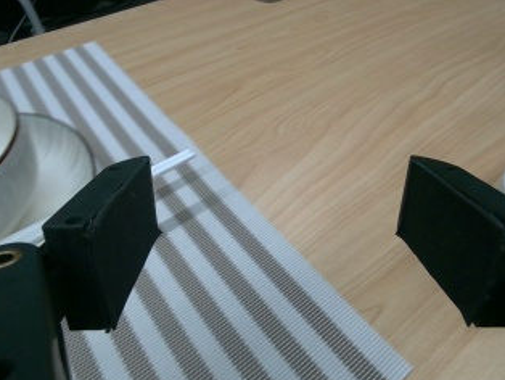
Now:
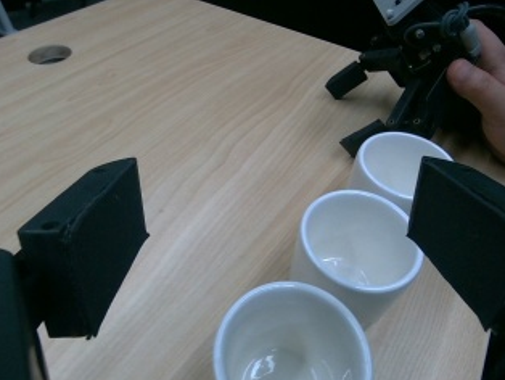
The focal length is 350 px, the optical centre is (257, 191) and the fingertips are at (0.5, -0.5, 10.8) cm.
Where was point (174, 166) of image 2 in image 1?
[390, 91]
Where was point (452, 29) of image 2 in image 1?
out of view
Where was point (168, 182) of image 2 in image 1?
[385, 102]
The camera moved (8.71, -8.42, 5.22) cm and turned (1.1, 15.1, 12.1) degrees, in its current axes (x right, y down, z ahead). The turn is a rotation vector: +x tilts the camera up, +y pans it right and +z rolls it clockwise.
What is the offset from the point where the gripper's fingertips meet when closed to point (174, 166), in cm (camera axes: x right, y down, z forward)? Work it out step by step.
Match in image 1: (390, 91)
Lens distortion: small
Corrected for the turn = (390, 91) rotated by (-1.1, -15.1, -12.1) degrees = (271, 89)
Parallax in x = 271 - 174 = 97 px
Pixels from centre = 271 - 257 = 14 px
Depth = (focal length · move right - pixels from centre · move ahead) / parallax = (350 · 8.71 - 14 · 5.22) / 97 = (3048.5 - 73.08) / 97 = 2975.42 / 97 = 30.7 cm
Right of the camera = (x - centre x) · depth / focal length = (174 - 257) · 30.7 / 350 = -7.3 cm
Down from the camera = (y - centre y) · depth / focal length = (166 - 191) · 30.7 / 350 = -2.2 cm
From the fingertips = (right, down, depth) - fingertips = (-7.3, -2.2, 30.7) - (0.5, -0.5, 10.8) = (-7.8, -1.7, 19.9) cm
Between the fingers? no
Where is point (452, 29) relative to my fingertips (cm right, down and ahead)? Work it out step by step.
Match in image 1: out of view, so can't triangulate
Depth by eye ≈ 25.8 cm
Right of the camera ≈ 14.5 cm
Down from the camera ≈ -12.1 cm
From the fingertips = (right, down, depth) - fingertips = (14.5, -12.1, 25.8) - (0.5, -0.5, 10.8) = (14.0, -11.6, 15.0) cm
Between the fingers? no
